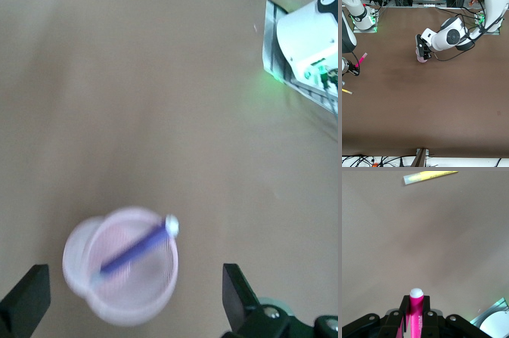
> Fingertips: closer than 3 inches to the translucent pale-pink plastic cup near (131, 293)? Write 1 for yes and 0 for no.
0
